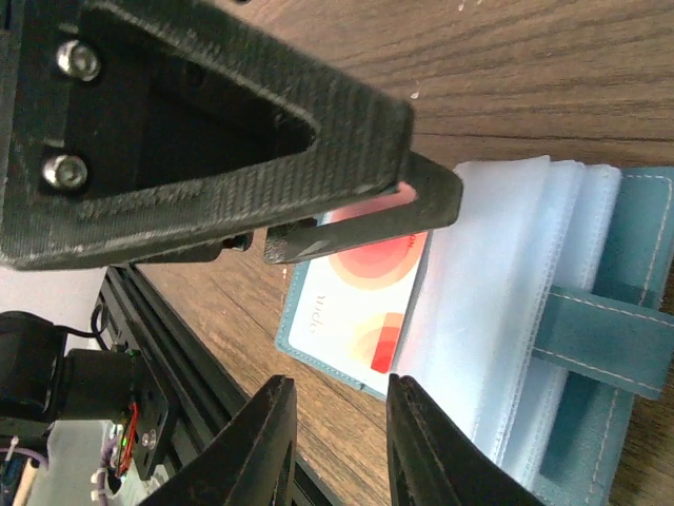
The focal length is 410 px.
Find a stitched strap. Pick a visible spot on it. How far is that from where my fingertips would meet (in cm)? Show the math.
Where the fingertips would meet: at (341, 401), depth ≈ 9.5 cm
Stitched strap: at (616, 343), depth ≈ 10.8 cm
Forward = object depth − fingertip depth = 10.8 − 9.5 = 1.3 cm
Right of the fingertips ≈ 7.3 cm
Down from the fingertips ≈ -1.0 cm
Straight-line distance = √(forward² + right² + down²) = √(1.3² + 7.3² + (-1.0)²) = 7.5 cm
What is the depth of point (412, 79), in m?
0.22
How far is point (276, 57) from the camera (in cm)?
7.2
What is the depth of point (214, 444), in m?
0.06
